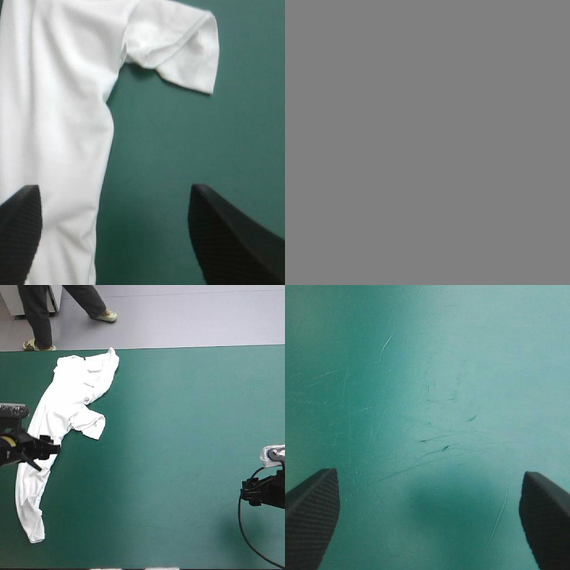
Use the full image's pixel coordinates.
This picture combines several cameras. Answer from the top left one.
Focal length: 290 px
Still short of the T-shirt at pixel (55,124) after the jaws advance 30 centimeters straight ahead? Reply YES or NO. -> NO
Tell me whether the T-shirt at pixel (55,124) sits left of the fingers. Reply YES or NO. -> YES
